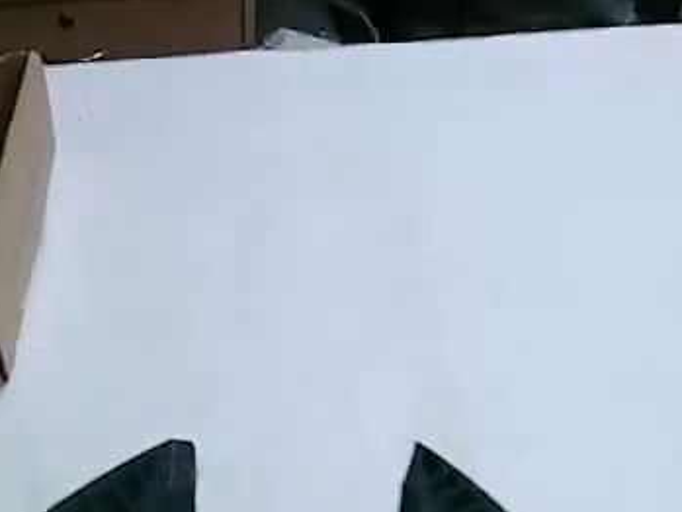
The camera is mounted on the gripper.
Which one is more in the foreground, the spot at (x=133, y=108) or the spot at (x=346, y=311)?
That's the spot at (x=346, y=311).
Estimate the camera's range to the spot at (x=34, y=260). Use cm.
34.5 centimetres, roughly.
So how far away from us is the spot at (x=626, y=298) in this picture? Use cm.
It's 35.5 centimetres away.
